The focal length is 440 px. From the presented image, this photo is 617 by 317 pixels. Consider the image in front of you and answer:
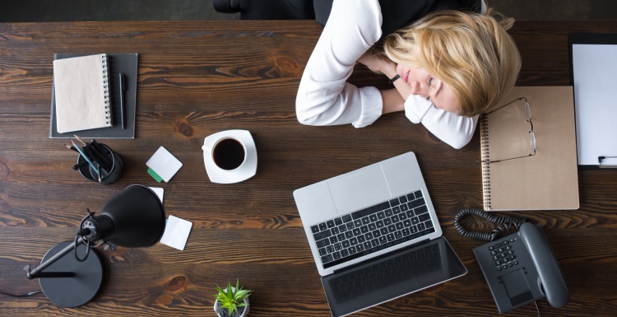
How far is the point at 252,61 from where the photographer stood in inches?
44.4

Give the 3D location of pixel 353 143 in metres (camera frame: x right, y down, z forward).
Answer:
(0.11, -0.04, 1.11)

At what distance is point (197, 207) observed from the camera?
1084 mm

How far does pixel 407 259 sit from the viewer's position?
1.05 metres

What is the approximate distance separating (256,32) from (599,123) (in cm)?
91

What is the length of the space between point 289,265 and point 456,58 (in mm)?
606

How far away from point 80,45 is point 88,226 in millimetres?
600

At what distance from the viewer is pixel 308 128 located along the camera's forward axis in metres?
1.12

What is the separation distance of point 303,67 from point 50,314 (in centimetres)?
86

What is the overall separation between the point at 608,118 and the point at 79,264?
4.46ft

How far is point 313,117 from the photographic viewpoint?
3.52 feet

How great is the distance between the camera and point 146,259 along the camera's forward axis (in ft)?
3.50

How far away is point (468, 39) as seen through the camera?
0.88 m

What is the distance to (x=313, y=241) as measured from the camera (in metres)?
1.07

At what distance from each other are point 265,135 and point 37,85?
591 mm

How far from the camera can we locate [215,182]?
1.08m

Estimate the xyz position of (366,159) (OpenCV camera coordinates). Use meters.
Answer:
(0.15, 0.00, 1.11)

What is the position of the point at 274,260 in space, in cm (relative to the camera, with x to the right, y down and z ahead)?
(-8, 25, 108)
